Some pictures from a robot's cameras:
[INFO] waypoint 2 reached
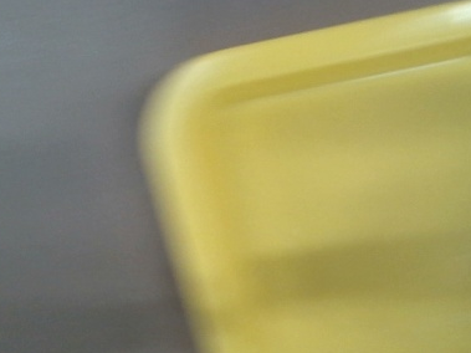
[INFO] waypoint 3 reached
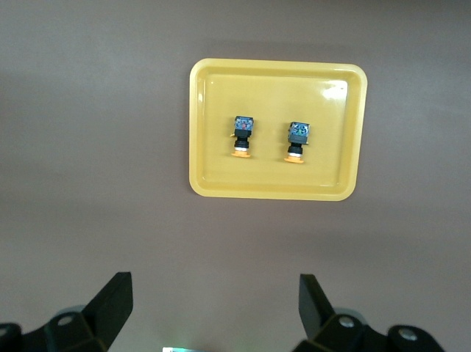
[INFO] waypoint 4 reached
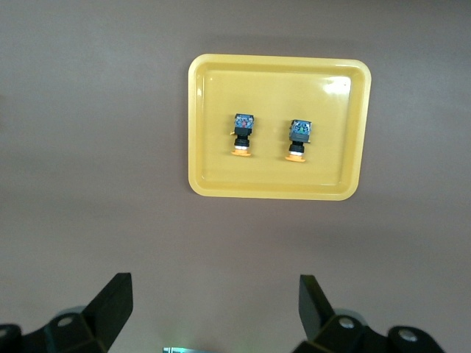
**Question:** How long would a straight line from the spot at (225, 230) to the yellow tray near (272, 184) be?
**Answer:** Going straight from the spot at (225, 230) to the yellow tray near (272, 184) covers 14.0 cm.

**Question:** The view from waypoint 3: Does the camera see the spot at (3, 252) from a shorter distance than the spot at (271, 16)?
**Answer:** no

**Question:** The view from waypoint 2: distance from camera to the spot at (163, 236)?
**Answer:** The z-distance from the camera to the spot at (163, 236) is 24.2 cm.

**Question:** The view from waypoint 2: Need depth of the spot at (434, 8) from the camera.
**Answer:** The spot at (434, 8) has a depth from the camera of 19.0 cm.

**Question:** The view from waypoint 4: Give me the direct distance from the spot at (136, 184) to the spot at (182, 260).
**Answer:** The spot at (182, 260) lies at a distance from the spot at (136, 184) of about 19.1 cm.

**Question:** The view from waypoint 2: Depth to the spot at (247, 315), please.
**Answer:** The range from the camera to the spot at (247, 315) is 24.0 cm.

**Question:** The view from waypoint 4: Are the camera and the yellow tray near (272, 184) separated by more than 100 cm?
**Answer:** no

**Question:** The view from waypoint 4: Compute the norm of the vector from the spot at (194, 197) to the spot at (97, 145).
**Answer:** The distance separating the spot at (194, 197) and the spot at (97, 145) is roughly 22.0 cm.

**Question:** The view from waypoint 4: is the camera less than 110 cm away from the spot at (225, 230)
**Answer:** yes

